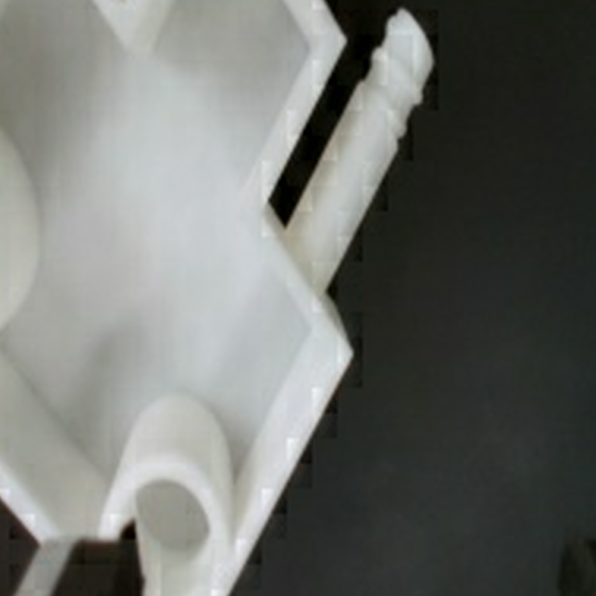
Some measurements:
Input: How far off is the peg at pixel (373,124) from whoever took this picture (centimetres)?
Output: 12.8 cm.
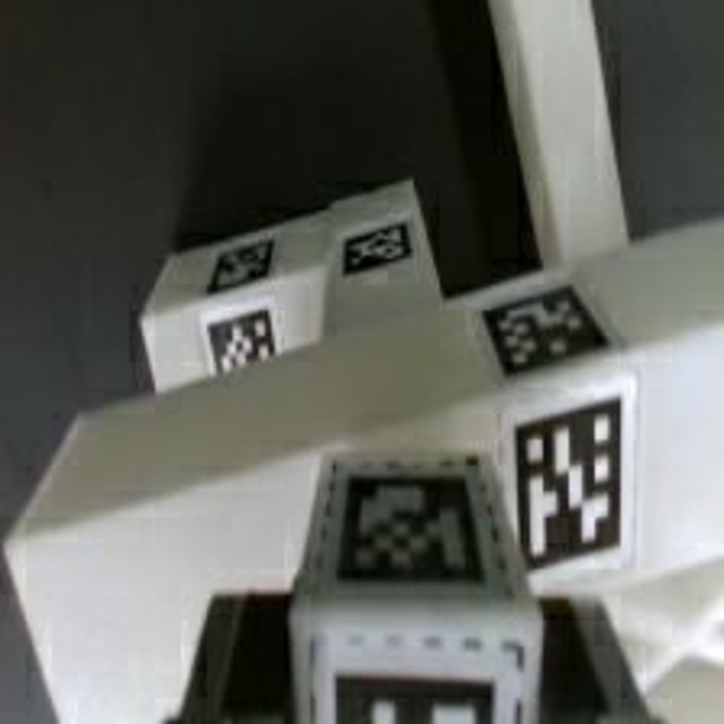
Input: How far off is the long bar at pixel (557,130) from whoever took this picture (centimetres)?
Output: 15.5 cm.
